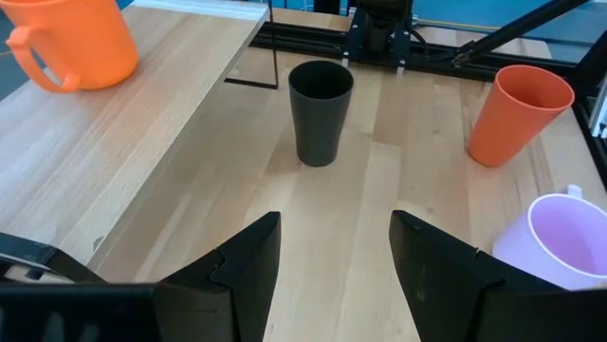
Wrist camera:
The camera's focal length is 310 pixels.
Across, is the black cup bigger than 10 cm?
(A) Yes
(B) No
Answer: (B)
Guess the length of the black cup.
(A) 14 cm
(B) 8 cm
Answer: (A)
Compare the orange mug at 74,29 with the black cup: which one is closer to the camera?
(A) the orange mug
(B) the black cup
Answer: (A)
